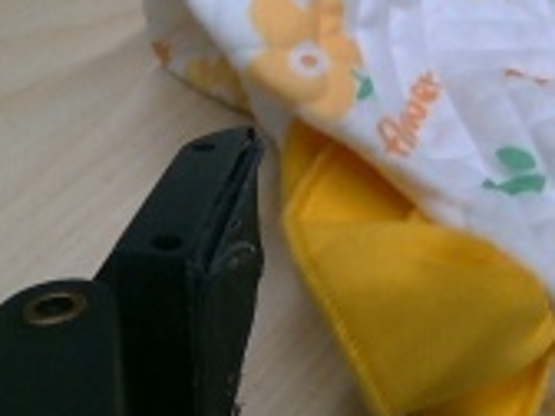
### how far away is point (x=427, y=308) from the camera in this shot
around 12.5 centimetres

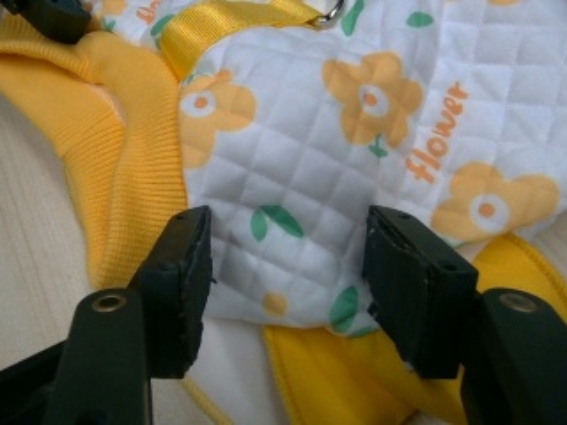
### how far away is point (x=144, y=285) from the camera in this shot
around 6.6 centimetres

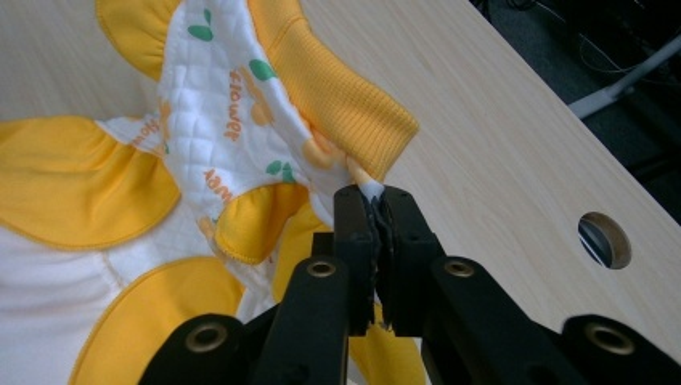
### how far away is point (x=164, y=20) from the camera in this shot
around 15.4 centimetres

